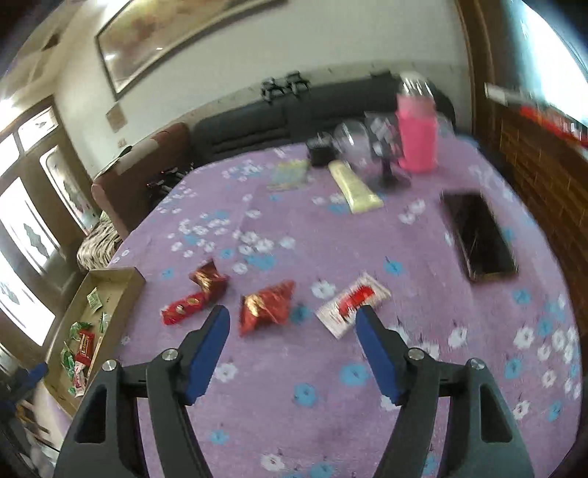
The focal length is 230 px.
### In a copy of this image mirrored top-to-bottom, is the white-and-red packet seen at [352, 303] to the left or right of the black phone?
Left

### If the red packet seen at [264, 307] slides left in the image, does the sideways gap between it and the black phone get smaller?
No

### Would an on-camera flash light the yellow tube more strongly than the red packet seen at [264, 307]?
No

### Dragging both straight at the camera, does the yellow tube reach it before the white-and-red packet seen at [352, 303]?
No

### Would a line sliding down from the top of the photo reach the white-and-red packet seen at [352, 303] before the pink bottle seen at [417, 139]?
No

